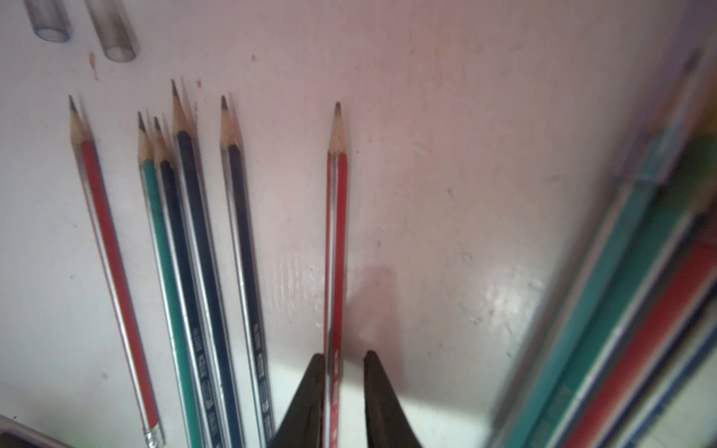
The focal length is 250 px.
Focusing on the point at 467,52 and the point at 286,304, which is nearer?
the point at 467,52

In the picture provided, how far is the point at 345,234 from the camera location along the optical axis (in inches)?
3.71

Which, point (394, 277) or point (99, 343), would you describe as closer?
point (394, 277)

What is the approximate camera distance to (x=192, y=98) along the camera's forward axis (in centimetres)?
10.0

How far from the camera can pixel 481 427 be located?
0.095 metres

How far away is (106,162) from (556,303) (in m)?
0.191

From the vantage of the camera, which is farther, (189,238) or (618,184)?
(189,238)

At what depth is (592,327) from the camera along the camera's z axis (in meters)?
0.078

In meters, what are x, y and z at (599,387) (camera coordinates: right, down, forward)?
(0.079, 0.048, 0.078)

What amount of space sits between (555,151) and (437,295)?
0.054 meters

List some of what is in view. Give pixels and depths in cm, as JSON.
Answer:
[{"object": "bare red pencil", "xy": [337, 240], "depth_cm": 9.3}]

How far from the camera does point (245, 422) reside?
0.130 metres

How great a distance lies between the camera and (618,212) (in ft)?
0.231

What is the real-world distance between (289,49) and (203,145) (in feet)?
0.163

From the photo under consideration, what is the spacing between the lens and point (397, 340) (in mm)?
97

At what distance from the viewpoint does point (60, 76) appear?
115 mm

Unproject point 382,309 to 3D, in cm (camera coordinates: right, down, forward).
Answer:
(1.4, 3.1, 9.6)

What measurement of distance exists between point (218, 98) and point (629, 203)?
0.137 meters
